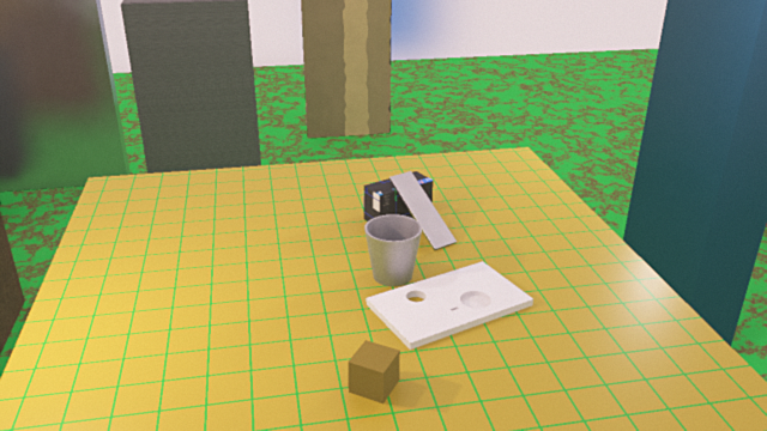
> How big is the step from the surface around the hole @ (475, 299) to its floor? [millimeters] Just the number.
8
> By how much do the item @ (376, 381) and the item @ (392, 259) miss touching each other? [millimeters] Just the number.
184
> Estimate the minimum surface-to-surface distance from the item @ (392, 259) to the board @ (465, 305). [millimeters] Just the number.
15
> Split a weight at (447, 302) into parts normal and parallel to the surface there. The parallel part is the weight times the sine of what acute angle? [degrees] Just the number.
1
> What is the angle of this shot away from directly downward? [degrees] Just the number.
63
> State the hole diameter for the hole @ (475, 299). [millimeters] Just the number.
45
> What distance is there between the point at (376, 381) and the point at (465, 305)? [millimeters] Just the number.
221
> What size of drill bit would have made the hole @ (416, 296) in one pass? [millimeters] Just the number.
30
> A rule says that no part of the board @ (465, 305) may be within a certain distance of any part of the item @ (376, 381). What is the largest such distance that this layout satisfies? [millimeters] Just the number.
61
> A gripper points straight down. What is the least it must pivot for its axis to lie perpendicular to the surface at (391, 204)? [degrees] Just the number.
90
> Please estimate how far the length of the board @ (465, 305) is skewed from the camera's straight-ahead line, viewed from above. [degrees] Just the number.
60
